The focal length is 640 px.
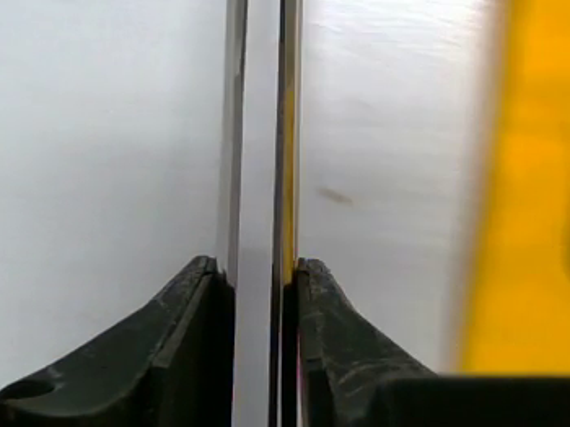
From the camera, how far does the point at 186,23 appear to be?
188 millimetres

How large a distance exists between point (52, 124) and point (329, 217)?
0.296 ft

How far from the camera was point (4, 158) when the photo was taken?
7.88 inches

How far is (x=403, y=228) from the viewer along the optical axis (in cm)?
19.6

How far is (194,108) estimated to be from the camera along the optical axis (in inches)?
7.59

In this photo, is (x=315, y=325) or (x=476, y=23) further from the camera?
(x=476, y=23)

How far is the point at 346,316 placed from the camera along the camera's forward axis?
10.6 centimetres

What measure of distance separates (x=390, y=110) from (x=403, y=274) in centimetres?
5.1

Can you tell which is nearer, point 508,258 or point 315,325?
point 315,325

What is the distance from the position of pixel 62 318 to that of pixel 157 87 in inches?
3.25

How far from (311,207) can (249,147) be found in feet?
0.086

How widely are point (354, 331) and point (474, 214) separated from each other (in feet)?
0.347

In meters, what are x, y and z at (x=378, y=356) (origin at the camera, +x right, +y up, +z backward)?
(0.013, -0.020, -0.088)

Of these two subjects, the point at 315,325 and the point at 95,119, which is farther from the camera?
the point at 95,119

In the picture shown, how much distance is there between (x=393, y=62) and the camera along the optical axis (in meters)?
0.186

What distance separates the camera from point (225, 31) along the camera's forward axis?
0.187m

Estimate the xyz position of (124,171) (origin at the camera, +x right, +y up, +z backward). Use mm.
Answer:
(-50, 13, -198)

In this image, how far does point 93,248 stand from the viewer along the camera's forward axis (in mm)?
205

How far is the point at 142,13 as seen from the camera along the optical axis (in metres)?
0.188

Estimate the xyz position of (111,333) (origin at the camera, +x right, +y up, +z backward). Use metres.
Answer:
(-0.027, -0.018, -0.099)

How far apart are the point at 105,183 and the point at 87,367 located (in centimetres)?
12.3
